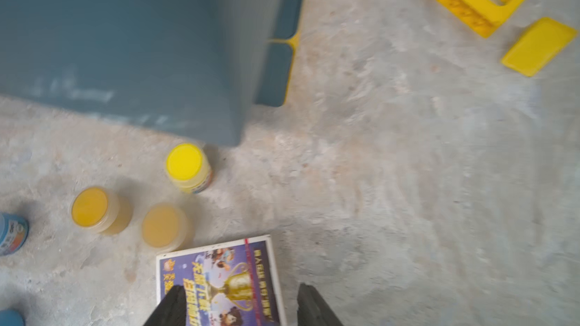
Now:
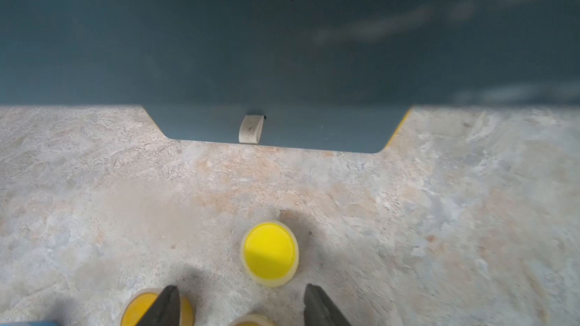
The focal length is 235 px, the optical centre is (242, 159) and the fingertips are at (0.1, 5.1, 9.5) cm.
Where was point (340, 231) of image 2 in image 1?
[246, 159]
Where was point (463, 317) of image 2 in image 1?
[311, 212]
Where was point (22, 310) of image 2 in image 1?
out of view
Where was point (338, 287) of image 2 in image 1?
[236, 195]
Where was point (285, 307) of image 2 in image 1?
[199, 206]
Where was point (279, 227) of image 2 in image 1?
[194, 147]
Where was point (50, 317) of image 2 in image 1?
[17, 213]
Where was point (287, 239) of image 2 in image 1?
[198, 155]
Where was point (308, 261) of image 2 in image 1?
[220, 177]
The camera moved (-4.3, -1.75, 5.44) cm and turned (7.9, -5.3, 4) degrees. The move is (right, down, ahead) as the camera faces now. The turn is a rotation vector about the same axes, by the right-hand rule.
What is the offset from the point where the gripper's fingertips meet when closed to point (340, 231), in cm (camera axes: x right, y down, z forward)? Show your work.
In image 1: (246, 159)
Lens distortion: small
Corrected for the turn = (246, 159) rotated by (-7.9, 5.3, -4) degrees = (269, 191)
Parallax in x = 269 - 340 = -71 px
Pixels from centre = 269 - 242 = 27 px
Depth = (focal length * move right - pixels from centre * move ahead) / parallax = (235 * (-4.3) - 27 * 5.44) / (-71) = (-1010.5 - 146.88) / (-71) = -1157.38 / (-71) = 16.3 cm
Right of the camera ≈ 6.8 cm
Down from the camera ≈ 4.7 cm
From the fingertips = (right, down, depth) - fingertips = (6.8, 4.7, 16.3) - (0.1, 5.1, 9.5) = (6.7, -0.4, 6.8) cm
If I closed now, would that point be between the fingertips? no
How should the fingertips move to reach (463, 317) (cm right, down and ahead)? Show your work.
In image 1: (311, 212)
Lens distortion: small
Corrected for the turn = (311, 212) rotated by (-7.9, 5.3, -4) degrees = (344, 244)
Parallax in x = 344 - 463 = -119 px
Pixels from centre = 344 - 242 = 102 px
Depth = (focal length * move right - pixels from centre * move ahead) / parallax = (235 * (-4.3) - 102 * 5.44) / (-119) = (-1010.5 - 554.88) / (-119) = -1565.38 / (-119) = 13.2 cm
Right of the camera ≈ 12.5 cm
Down from the camera ≈ 8.3 cm
From the fingertips = (right, down, depth) - fingertips = (12.5, 8.3, 13.2) - (0.1, 5.1, 9.5) = (12.4, 3.2, 3.7) cm
If I closed now, would that point be between the fingertips? no
